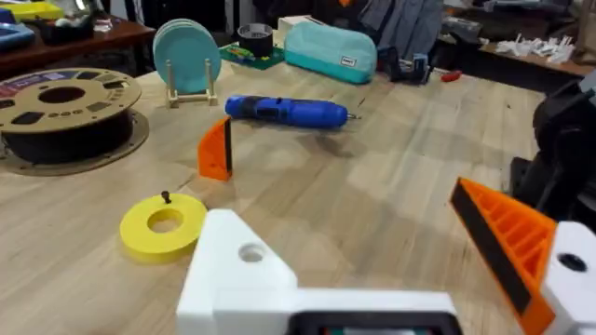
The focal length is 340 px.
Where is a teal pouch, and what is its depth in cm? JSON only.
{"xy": [331, 50], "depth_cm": 75.9}
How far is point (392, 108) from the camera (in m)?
0.674
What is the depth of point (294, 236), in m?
0.378
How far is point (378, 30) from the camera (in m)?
1.762
